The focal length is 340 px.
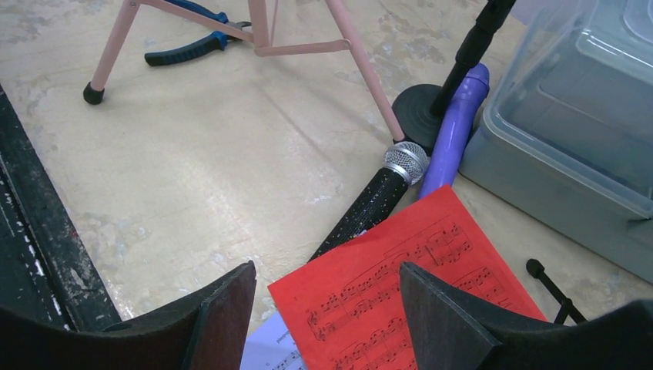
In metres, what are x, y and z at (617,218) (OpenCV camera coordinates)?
(0.272, 0.028, 0.315)

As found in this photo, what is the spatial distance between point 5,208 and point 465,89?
1.738 ft

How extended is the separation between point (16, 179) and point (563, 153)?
1.885 feet

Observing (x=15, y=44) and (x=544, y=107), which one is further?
(x=15, y=44)

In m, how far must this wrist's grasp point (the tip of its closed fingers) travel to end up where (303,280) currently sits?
0.167

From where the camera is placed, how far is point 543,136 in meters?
0.301

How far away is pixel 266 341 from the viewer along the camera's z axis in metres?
0.292

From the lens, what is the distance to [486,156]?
35.7 cm

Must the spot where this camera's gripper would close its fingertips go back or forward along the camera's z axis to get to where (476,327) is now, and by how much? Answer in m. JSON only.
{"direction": "back", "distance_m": 0.076}

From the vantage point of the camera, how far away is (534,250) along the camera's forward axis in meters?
0.385

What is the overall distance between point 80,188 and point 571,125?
1.625 ft

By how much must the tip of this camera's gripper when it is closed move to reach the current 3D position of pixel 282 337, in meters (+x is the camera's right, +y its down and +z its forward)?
(-0.041, 0.094, 0.147)

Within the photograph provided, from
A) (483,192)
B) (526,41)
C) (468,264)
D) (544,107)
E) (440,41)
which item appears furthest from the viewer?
(440,41)

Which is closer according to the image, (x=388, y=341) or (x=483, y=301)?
(x=483, y=301)

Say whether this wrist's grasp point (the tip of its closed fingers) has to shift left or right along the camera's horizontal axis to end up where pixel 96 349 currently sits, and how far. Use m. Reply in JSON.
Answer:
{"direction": "left", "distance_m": 0.030}

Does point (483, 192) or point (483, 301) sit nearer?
point (483, 301)

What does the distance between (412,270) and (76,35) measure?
0.566 m

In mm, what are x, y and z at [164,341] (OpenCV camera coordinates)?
(-33, 30, 64)

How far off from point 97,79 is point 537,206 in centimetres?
52.8

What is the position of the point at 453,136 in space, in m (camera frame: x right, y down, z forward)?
(0.141, -0.061, 0.387)

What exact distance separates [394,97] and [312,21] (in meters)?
0.181

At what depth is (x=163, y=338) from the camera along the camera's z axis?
6.4 centimetres

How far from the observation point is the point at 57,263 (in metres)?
0.344

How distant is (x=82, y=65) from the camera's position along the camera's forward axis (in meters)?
0.439

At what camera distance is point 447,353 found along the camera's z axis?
0.286 feet

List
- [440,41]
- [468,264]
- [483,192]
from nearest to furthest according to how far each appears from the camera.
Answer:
[468,264] → [483,192] → [440,41]

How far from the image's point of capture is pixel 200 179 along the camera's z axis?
0.386 m
